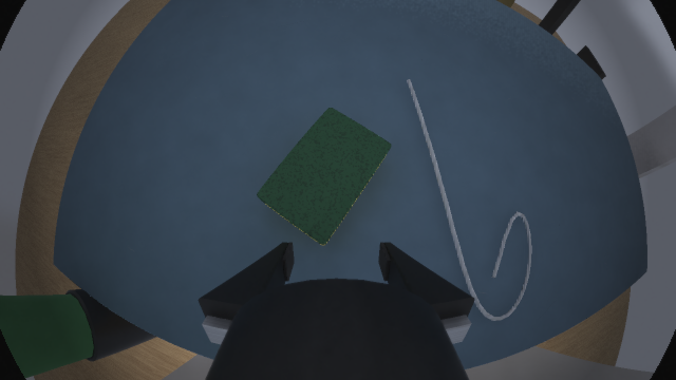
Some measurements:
Query: From where this photo was taken, how far away is the sponge at (324, 174)? [centimeters] Answer in a sentence.
Result: It's 15.4 cm away.
Query: Please compare the surface at (109, 246) and the surface at (118, 137) and say which is nearer to the camera. Answer in a sentence.
Result: Pretty sure it's the surface at (109, 246).
Query: I'm checking: the surface at (424, 157) further than 50 cm from the camera? Return a boolean.
Result: False
Query: Quick one: how much further out is the surface at (471, 4) than the surface at (479, 150)? [centimeters] Tell me briefly.
Result: 10.8 cm farther.
